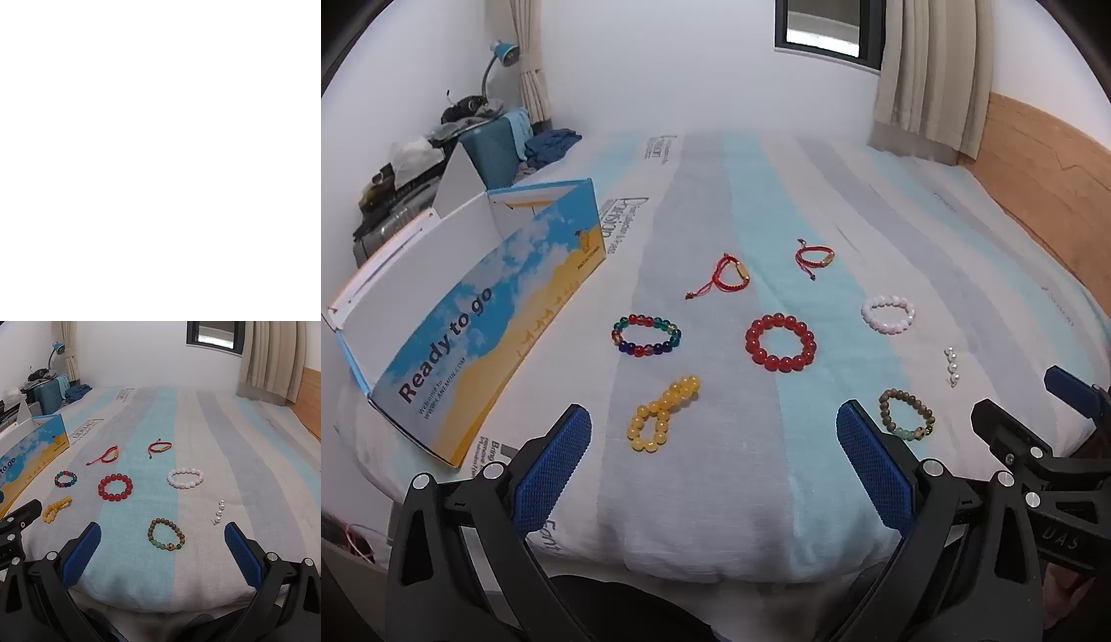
What distance is the open cardboard box located at (484, 316) from the camera at? Answer in a sentence. Answer: The picture puts the open cardboard box located at (484, 316) at a depth of 21.3 cm.
What distance is the spot at pixel (687, 285) from the camera at? Answer in a sentence. Answer: The picture puts the spot at pixel (687, 285) at a depth of 36.6 cm.
What distance is the spot at pixel (597, 504) from the camera at? Answer in a sentence. Answer: The picture puts the spot at pixel (597, 504) at a depth of 18.7 cm.
What distance is the spot at pixel (808, 218) from the camera at? Answer in a sentence. Answer: The picture puts the spot at pixel (808, 218) at a depth of 55.0 cm.
What distance is the spot at pixel (871, 387) from the camera at? Answer in a sentence. Answer: The picture puts the spot at pixel (871, 387) at a depth of 26.6 cm.
